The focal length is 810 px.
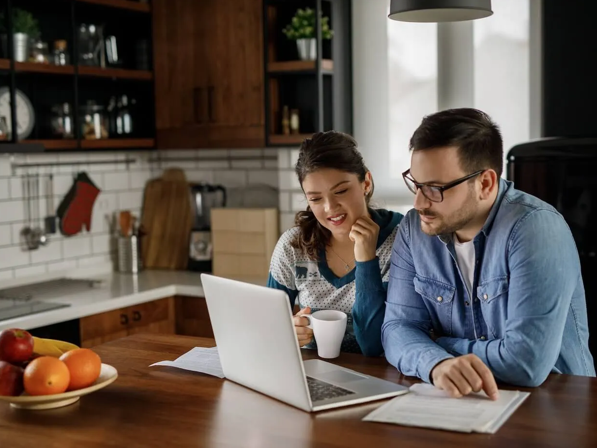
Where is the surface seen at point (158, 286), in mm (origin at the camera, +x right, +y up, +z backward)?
(-663, -298, -3824)

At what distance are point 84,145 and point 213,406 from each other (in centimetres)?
248

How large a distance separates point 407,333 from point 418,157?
42 cm

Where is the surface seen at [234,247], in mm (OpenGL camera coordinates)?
(-325, -118, -4107)

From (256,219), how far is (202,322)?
0.58 meters

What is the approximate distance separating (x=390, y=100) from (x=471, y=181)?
7.12 ft

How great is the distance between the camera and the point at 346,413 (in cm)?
158

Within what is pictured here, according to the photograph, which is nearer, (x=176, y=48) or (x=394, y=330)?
(x=394, y=330)

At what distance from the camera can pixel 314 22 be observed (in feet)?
12.3

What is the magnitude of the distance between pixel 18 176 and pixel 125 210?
72cm

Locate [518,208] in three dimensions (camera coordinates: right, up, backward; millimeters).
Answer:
(517, 36, -1893)

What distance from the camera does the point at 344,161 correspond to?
2.31 meters

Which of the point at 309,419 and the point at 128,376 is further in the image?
the point at 128,376

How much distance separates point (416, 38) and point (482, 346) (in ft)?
7.88

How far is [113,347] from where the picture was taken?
221 centimetres

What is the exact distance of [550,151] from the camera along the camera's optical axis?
2.91m

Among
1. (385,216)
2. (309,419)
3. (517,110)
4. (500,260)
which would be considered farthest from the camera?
(517,110)

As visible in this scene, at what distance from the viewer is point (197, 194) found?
435 cm

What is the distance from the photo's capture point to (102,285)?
12.7 ft

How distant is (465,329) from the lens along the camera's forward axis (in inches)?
78.8

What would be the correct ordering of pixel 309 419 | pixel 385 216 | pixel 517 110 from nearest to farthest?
pixel 309 419 < pixel 385 216 < pixel 517 110

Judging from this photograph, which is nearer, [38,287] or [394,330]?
[394,330]

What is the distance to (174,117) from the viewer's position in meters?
4.20
